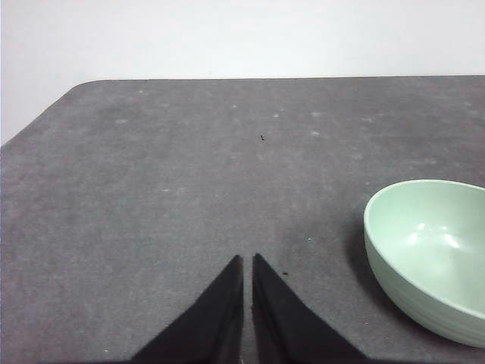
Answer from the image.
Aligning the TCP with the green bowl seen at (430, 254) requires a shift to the right.
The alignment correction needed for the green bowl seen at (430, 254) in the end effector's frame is 0.149 m to the right and 0.085 m down.
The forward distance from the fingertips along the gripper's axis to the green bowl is 0.142 m.
